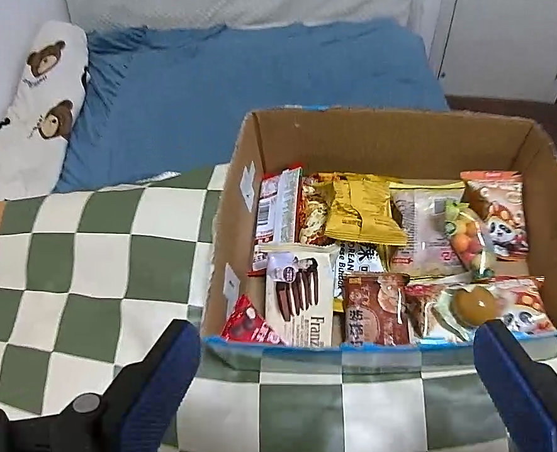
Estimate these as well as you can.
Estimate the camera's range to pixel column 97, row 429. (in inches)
2.8
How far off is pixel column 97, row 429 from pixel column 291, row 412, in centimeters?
29.1
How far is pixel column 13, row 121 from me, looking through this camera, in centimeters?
103.1
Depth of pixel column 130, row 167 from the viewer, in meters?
1.014
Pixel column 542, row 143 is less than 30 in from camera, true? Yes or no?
yes
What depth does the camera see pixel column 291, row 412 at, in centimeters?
32.9
